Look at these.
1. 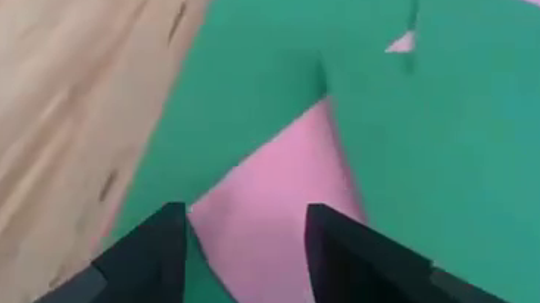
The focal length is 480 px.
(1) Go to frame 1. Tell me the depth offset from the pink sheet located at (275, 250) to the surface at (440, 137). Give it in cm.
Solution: around 2.5 centimetres
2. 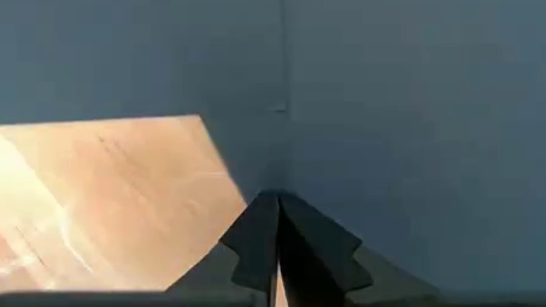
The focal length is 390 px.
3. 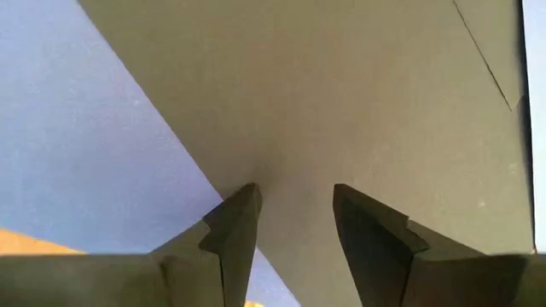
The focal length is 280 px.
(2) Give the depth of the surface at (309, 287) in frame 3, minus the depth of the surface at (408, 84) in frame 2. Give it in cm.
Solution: 2.4 centimetres
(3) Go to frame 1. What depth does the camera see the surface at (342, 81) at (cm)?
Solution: around 14.0 centimetres
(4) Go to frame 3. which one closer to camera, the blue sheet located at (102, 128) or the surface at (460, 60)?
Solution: the blue sheet located at (102, 128)
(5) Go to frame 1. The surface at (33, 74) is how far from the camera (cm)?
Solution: around 11.6 centimetres
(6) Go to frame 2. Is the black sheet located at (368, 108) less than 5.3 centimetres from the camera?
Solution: nope
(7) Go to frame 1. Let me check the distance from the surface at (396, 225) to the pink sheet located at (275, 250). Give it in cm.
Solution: around 3.3 centimetres
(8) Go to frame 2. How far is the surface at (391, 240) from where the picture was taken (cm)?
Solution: around 10.6 centimetres
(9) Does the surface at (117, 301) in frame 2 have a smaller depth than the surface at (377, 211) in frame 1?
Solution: yep
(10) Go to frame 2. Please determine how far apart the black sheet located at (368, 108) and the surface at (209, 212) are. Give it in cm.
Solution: around 4.9 centimetres
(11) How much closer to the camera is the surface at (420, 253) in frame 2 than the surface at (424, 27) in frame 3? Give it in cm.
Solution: 2.7 centimetres
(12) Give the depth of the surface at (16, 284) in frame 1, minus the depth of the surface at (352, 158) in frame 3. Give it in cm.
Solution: -2.9 centimetres
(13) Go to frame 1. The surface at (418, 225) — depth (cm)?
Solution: around 12.9 centimetres
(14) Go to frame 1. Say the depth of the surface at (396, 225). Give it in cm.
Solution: around 12.8 centimetres
